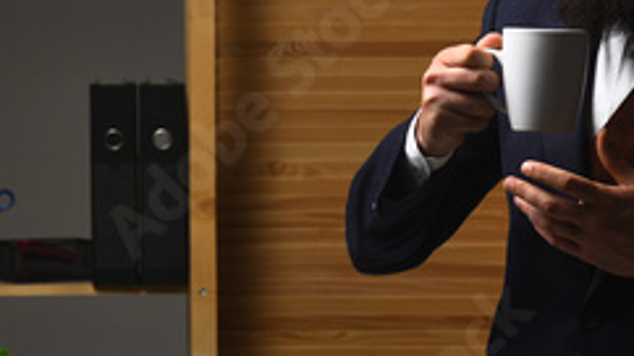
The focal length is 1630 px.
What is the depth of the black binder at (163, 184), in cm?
308.4
